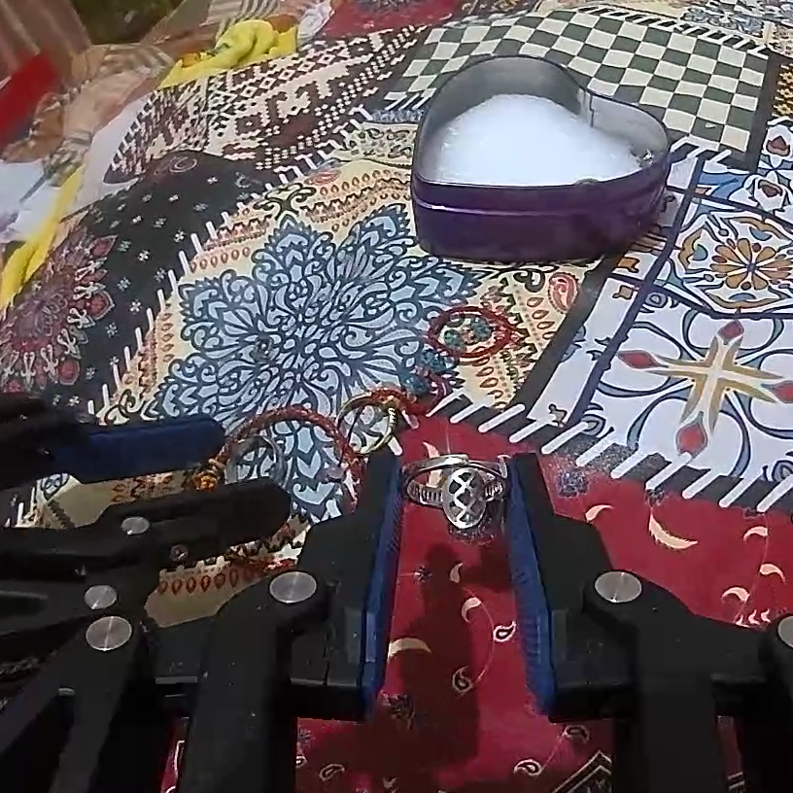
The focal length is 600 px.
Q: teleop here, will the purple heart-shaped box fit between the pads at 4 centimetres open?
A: Nope
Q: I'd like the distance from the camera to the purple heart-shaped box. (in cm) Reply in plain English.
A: That's 20.5 centimetres.
